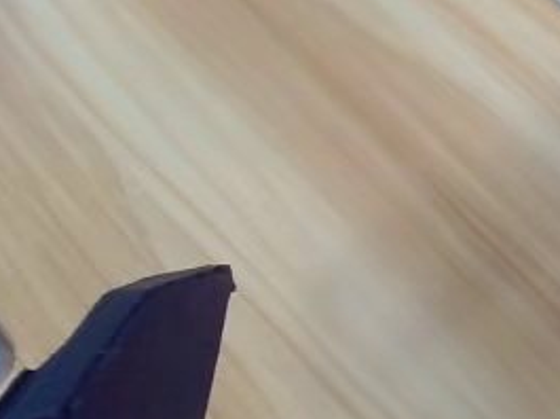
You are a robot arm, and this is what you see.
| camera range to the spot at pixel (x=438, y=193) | 25.2 cm |
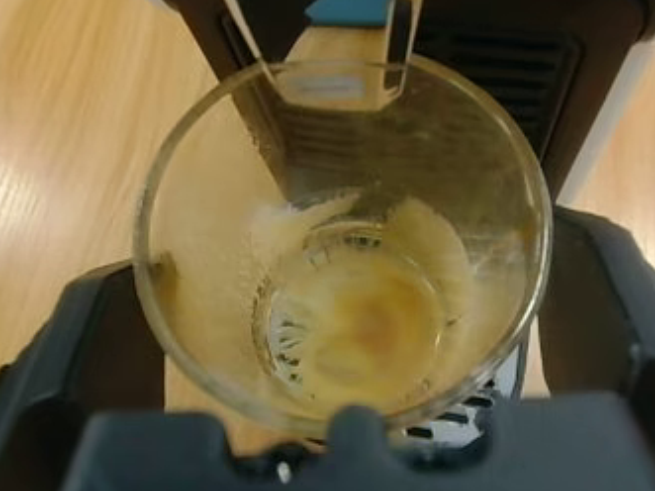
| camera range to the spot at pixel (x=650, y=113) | 21.8 cm |
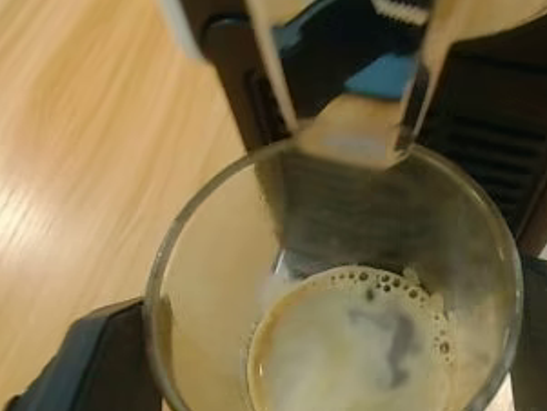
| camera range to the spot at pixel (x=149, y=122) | 27.9 cm |
